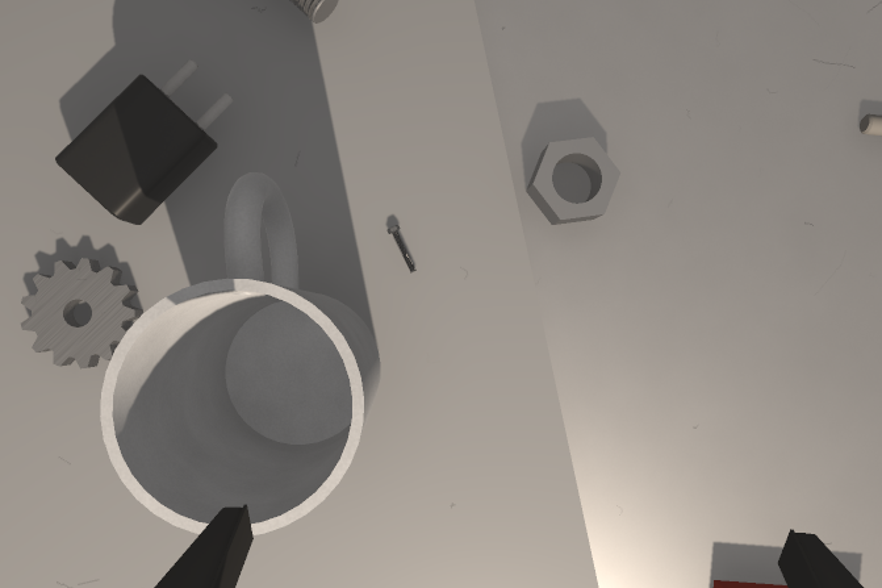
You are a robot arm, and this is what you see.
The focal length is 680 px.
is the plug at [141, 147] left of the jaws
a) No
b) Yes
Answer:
b
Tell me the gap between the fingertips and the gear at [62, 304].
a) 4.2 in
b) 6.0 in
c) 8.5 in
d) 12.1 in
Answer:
c
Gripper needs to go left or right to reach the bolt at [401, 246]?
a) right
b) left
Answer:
b
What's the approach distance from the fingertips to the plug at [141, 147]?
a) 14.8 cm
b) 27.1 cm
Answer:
a
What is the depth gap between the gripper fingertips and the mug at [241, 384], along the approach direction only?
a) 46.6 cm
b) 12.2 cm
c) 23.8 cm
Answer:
b
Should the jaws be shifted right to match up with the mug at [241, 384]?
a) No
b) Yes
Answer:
a
